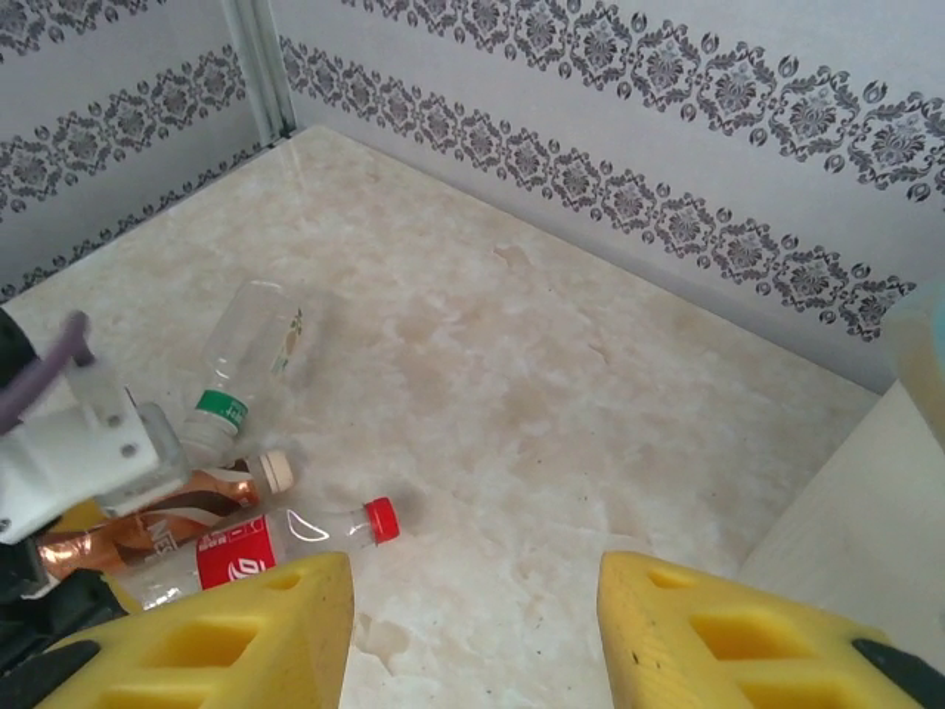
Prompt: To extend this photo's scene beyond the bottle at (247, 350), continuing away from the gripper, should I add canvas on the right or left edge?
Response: left

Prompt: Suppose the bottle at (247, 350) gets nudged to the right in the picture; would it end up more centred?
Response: yes

